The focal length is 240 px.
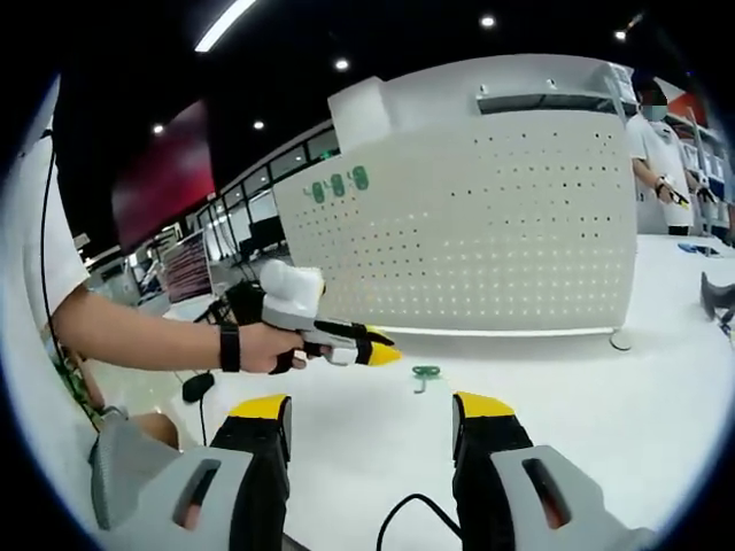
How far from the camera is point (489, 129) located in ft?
0.888

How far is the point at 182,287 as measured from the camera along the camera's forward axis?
2.376 ft

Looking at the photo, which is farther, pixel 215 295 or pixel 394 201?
pixel 215 295

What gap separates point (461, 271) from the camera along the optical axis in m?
0.389

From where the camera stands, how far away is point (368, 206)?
0.421 meters

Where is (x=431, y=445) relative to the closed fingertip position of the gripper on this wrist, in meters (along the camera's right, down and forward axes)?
(0.059, 0.137, 0.108)

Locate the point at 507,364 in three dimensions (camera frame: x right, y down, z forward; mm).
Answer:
(212, 126, 323)

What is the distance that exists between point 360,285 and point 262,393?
296mm

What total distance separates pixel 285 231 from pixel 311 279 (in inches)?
13.45

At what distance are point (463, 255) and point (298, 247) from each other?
0.369 meters

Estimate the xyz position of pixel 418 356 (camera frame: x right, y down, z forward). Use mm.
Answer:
(82, 127, 409)

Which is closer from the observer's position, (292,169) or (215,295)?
(215,295)

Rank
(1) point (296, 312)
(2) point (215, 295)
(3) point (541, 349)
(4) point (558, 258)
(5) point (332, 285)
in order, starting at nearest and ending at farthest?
(1) point (296, 312), (4) point (558, 258), (3) point (541, 349), (5) point (332, 285), (2) point (215, 295)

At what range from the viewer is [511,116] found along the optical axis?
0.245 meters

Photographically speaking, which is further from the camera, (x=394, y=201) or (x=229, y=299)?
(x=229, y=299)

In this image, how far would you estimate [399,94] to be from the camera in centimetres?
226.2

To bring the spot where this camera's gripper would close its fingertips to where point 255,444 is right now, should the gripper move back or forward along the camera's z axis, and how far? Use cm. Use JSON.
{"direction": "back", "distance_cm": 6.5}

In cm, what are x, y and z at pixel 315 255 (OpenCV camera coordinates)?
(-12.6, -6.4, 53.2)

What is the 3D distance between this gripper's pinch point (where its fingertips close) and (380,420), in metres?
0.212

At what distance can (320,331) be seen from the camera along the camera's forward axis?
0.290 metres

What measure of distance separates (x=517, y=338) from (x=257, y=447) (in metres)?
0.431

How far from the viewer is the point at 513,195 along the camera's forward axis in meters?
0.297

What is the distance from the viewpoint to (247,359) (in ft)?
0.817

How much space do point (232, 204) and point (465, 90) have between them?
17.628ft

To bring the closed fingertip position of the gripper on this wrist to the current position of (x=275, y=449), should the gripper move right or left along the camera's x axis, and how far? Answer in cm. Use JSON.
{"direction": "left", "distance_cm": 4.4}

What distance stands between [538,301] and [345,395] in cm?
35.5

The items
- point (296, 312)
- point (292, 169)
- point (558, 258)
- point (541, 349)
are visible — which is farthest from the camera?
point (292, 169)
